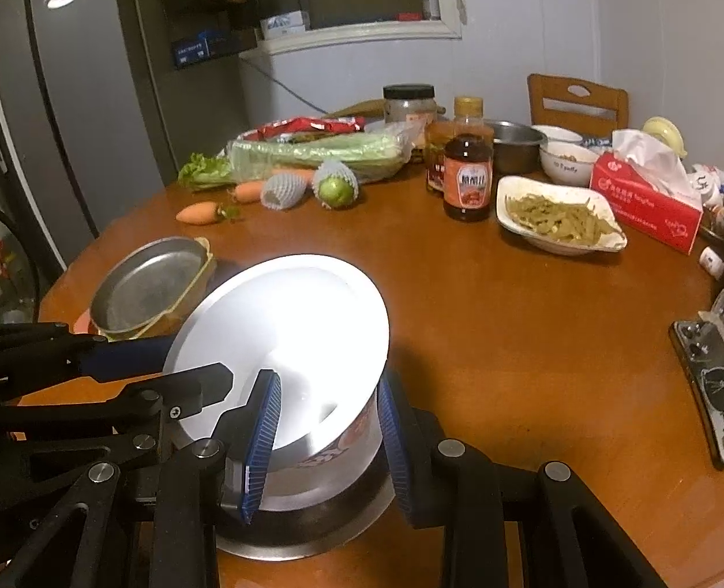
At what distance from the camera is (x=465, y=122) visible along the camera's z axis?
36.1 centimetres

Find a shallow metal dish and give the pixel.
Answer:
(291, 540)

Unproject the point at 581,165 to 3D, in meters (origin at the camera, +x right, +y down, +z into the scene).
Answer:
(0.332, -0.188, 0.435)

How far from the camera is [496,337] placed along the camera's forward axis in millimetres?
278

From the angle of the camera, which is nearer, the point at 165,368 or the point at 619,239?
the point at 165,368

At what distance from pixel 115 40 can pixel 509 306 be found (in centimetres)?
112.1

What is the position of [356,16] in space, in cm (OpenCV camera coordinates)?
(0.7, -110.9, 111.2)

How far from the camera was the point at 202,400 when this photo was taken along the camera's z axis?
13.6 cm

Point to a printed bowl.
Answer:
[357,433]

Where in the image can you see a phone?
[712,390]

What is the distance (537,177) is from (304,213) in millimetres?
385

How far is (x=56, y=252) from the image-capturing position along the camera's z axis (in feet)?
4.154

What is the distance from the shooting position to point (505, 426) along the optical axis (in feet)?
0.710

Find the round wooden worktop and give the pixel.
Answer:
(510, 326)

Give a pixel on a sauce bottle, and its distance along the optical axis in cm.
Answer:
(467,171), 38.0 cm

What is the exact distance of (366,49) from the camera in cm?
116.9

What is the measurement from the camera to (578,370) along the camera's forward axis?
242 millimetres

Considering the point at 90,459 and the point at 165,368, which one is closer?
the point at 90,459

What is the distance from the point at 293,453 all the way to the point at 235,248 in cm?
36.1

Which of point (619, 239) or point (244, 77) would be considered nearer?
point (619, 239)

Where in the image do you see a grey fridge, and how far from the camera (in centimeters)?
[66, 124], 80.6 centimeters

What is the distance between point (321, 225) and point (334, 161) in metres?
0.101

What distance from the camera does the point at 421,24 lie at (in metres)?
1.066
